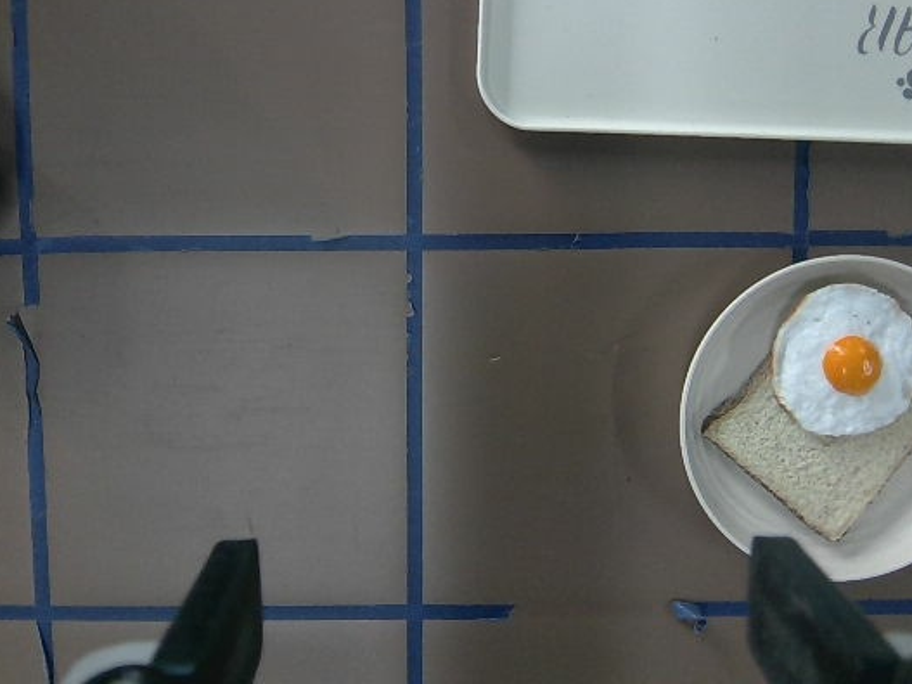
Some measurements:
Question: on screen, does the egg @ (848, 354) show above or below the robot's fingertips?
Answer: Above.

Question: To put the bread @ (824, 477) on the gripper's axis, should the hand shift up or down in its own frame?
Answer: Down.

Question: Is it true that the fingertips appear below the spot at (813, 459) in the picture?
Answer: Yes.

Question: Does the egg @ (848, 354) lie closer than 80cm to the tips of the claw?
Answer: Yes.

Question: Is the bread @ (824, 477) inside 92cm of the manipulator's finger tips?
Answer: Yes.

